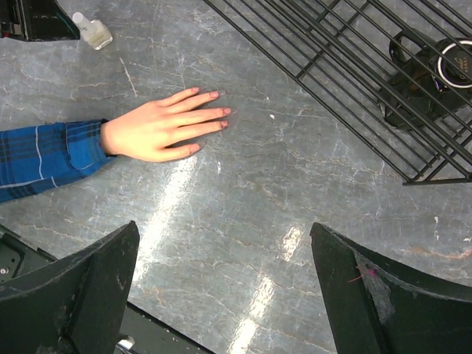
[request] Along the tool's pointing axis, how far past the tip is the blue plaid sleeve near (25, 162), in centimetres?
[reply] 23.8 centimetres.
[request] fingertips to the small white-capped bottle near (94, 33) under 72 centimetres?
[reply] Yep.
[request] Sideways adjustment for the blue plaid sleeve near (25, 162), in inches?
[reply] 11.6 inches left.
